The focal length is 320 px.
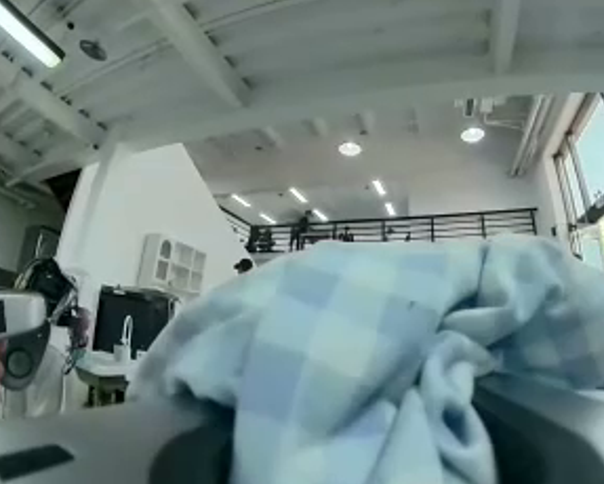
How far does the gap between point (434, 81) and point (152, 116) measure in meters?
2.599

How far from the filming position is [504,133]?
242.66 inches

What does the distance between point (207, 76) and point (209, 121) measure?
47.5 centimetres

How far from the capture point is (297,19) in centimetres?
176.9

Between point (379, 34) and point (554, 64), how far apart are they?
1.205m

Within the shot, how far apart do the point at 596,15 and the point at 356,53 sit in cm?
165.0

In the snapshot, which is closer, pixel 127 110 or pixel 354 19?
pixel 354 19

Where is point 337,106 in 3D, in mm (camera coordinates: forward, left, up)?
(2159, -230, 975)

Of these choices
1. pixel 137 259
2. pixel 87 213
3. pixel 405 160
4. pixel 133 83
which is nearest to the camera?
pixel 133 83

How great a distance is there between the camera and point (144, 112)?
293.2cm

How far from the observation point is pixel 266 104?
2.354 metres

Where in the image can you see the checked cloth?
(373, 354)

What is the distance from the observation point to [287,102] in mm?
2271

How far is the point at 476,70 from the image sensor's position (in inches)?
66.20

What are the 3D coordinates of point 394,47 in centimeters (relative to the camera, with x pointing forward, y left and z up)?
(184.6, -57.6, 132.0)

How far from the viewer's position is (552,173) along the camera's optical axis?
17.092 feet

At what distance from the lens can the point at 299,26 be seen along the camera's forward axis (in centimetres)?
181.1

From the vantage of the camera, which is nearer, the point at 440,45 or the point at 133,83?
the point at 440,45
